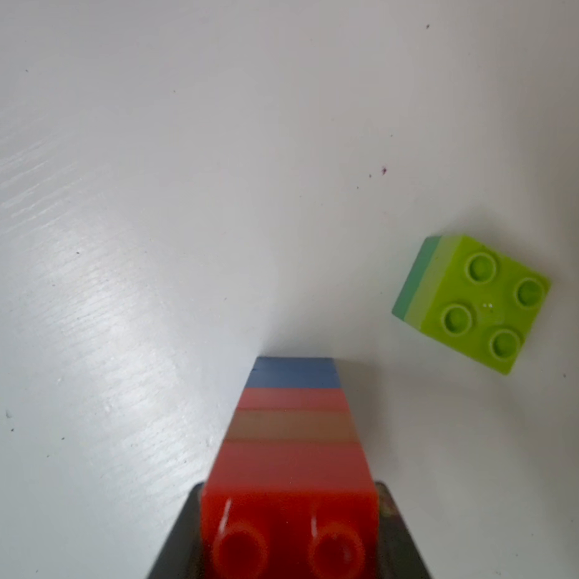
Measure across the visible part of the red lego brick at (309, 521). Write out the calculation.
Actual span: about 2.8 cm
Endpoints: (201, 521), (377, 521)
Span in the image = 377 - 201 = 176 px
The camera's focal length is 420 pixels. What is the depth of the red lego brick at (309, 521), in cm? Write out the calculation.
Distance from the camera = focal length * actual span / span in the image = 420 * 2.8 / 176 = 6.7 cm
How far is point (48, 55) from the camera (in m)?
0.16
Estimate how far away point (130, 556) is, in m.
0.17
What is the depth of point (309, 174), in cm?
16.4
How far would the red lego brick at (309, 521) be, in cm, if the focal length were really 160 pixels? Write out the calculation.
Distance from the camera = focal length * actual span / span in the image = 160 * 2.8 / 176 = 2.5 cm
